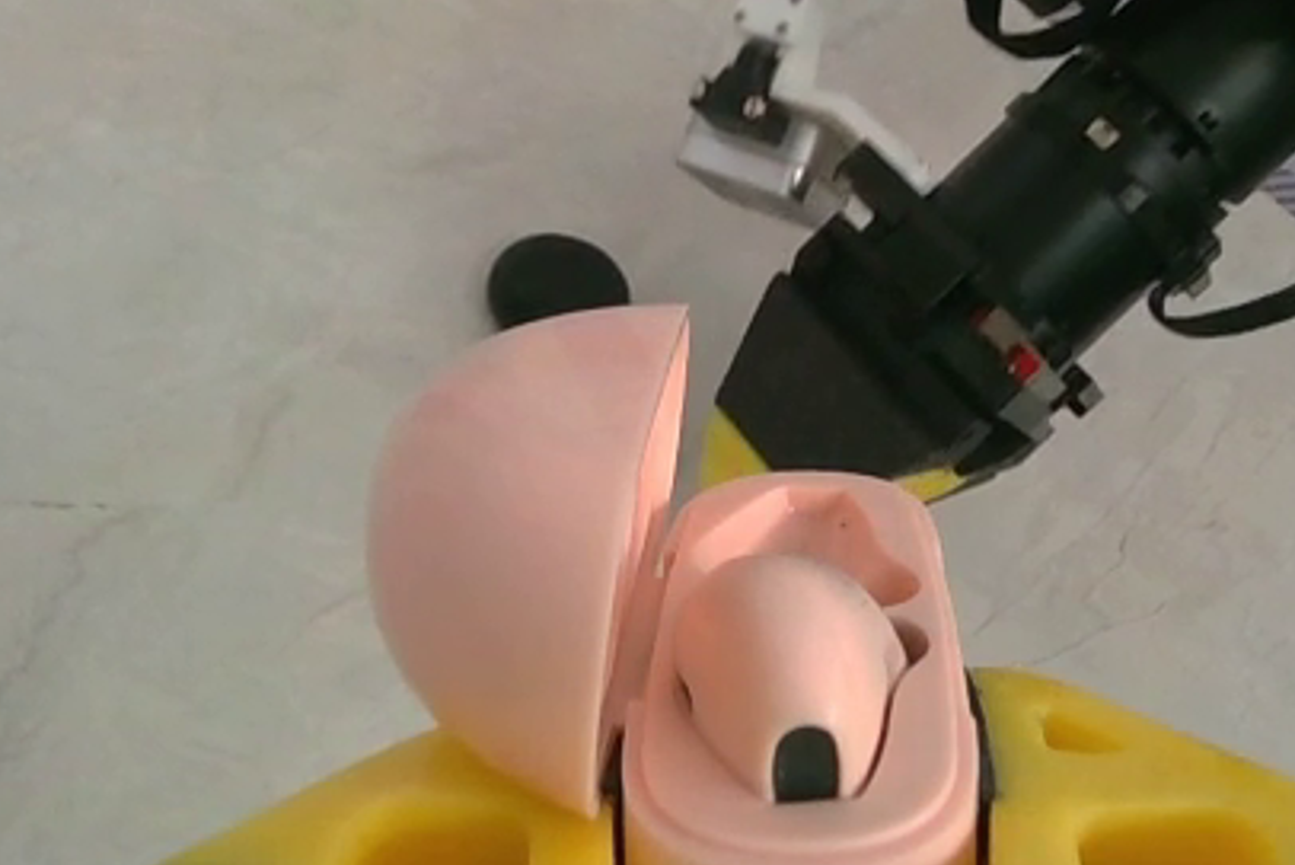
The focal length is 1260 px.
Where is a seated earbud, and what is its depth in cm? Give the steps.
Pixel: (792, 662)
Opposite edges: (789, 556), (789, 799)
Span in the image = 799 − 556 = 243 px
Physical span ≈ 1.3 cm
Distance from the camera = focal length × physical span / span in the image = 1260 × 1.3 / 243 = 6.7 cm
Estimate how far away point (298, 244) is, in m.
0.423
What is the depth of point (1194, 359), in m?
0.565
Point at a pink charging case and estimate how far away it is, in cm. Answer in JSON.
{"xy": [566, 620], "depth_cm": 6.2}
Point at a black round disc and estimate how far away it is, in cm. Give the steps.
Pixel: (550, 272)
Opposite edges: (485, 289), (613, 263)
Span in the image = √((613 − 485)² + (289 − 263)²) = 131 px
Physical span ≈ 4.6 cm
Distance from the camera = focal length × physical span / span in the image = 1260 × 4.6 / 131 = 44.2 cm
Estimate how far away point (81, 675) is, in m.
0.302
